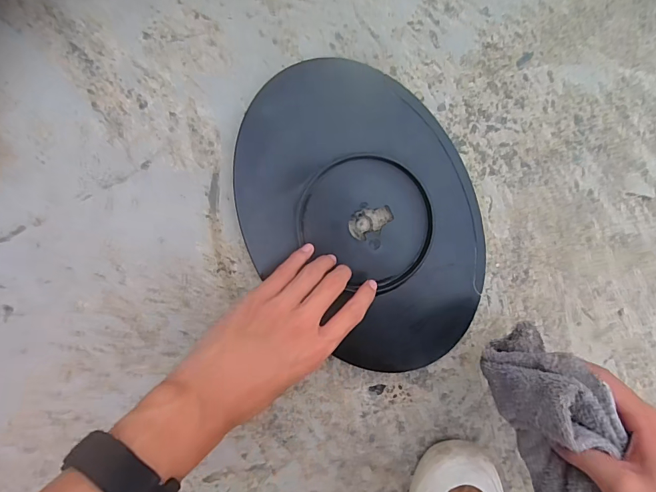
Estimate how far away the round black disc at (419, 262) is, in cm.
38.9
